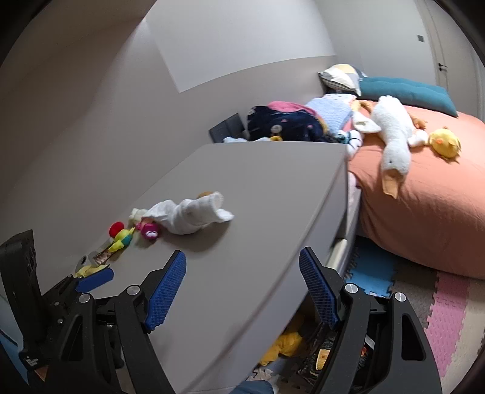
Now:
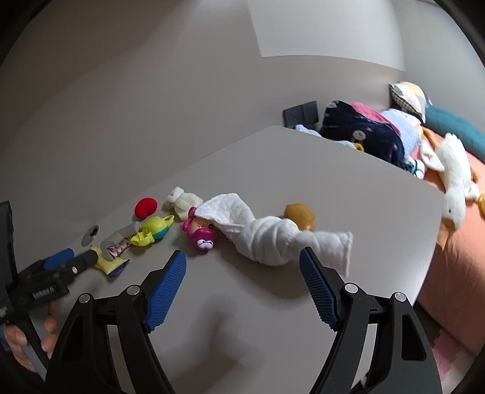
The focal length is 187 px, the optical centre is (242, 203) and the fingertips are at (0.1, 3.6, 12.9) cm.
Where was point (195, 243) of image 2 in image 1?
[145, 235]
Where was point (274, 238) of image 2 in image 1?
[180, 212]
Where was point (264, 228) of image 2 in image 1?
[176, 209]
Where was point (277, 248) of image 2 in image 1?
[183, 218]
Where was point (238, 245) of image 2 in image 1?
[168, 227]
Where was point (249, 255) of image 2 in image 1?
[175, 230]
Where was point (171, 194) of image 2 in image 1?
[130, 214]
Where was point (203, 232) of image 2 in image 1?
[147, 225]
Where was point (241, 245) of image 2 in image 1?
[169, 227]
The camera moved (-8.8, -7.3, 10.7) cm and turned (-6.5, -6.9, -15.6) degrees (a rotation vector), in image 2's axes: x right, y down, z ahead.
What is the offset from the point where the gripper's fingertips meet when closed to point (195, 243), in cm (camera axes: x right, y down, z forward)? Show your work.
In image 1: (145, 235)
Lens distortion: noticeable, but triangulation still works here
Without the rotation = (145, 235) rotated by (6.5, 6.9, 15.6) degrees = (170, 190)
Shift in y = 190 - 243 = -53 px
Pixels from centre = 190 - 203 = -13 px
Depth = (focal length × move down - pixels from centre × move ahead) / shift = (187 × (-7.3) - (-13) × 10.7) / (-53) = (-1365.1 - (-139.1)) / (-53) = -1226 / (-53) = 23.1 cm
Right of the camera ≈ -6.0 cm
Down from the camera ≈ 5.1 cm
From the fingertips = (right, down, depth) - fingertips = (-6.0, 5.1, 23.1) - (0.1, 3.6, 12.9) = (-6.1, 1.5, 10.2) cm
Would closing now pinch that exact spot? no
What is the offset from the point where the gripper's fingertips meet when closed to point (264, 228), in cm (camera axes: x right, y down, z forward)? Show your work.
In image 1: (176, 209)
Lens distortion: small
Without the rotation = (176, 209) rotated by (6.5, 6.9, 15.6) degrees = (203, 174)
Shift in x = 203 - 264 = -61 px
Pixels from centre = 203 - 242 = -39 px
Depth = (focal length × move right - pixels from centre × move ahead) / shift = (187 × (-8.8) - (-39) × 10.7) / (-61) = (-1645.6 - (-417.3)) / (-61) = -1228.3 / (-61) = 20.1 cm
Right of the camera = (x - centre x) × depth / focal length = (264 - 242) × 20.1 / 187 = 2.4 cm
Down from the camera = (y - centre y) × depth / focal length = (228 - 203) × 20.1 / 187 = 2.7 cm
From the fingertips = (right, down, depth) - fingertips = (2.4, 2.7, 20.1) - (0.1, 3.6, 12.9) = (2.3, -0.9, 7.2) cm
Would closing now pinch that exact spot? no
